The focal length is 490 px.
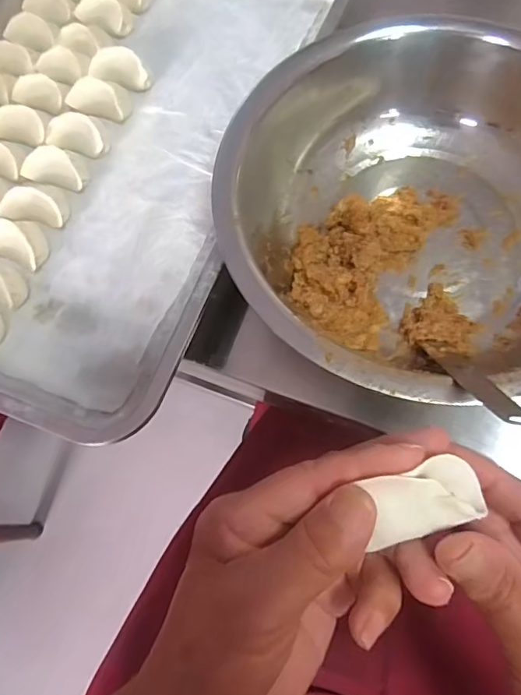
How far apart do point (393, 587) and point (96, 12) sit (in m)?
0.549

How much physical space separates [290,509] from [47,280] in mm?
293

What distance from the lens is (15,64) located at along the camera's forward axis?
455 mm

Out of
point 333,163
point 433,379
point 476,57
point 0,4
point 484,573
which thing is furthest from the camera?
point 0,4

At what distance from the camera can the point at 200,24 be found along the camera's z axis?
0.463m

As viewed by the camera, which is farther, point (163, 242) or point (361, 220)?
point (163, 242)

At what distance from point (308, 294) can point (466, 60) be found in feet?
0.609

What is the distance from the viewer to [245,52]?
0.440 m

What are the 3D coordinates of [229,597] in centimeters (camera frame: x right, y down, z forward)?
(-1.0, 8.9, 18.9)

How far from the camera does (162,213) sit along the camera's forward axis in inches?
15.98

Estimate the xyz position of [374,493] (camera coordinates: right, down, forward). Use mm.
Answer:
(45, 56, 194)

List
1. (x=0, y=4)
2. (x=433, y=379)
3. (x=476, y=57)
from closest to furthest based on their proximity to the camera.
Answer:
1. (x=433, y=379)
2. (x=476, y=57)
3. (x=0, y=4)

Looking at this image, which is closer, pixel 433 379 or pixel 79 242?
pixel 433 379

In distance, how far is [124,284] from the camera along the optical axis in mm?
392

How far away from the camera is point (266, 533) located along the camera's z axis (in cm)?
20.5

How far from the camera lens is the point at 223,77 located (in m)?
0.439

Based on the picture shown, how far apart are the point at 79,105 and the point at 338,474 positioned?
40.6cm

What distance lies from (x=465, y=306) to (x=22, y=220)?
361 mm

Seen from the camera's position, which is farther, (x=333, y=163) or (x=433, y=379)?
(x=333, y=163)

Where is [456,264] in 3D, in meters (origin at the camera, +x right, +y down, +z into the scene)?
(0.151, -0.064, 0.357)

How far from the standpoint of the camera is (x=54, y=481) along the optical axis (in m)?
0.989

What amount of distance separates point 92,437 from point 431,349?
0.709 ft

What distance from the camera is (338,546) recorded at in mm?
187
